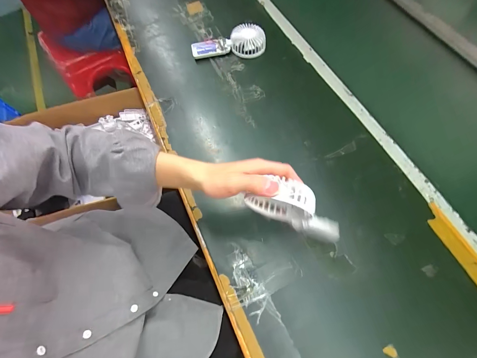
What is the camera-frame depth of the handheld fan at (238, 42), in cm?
57.5
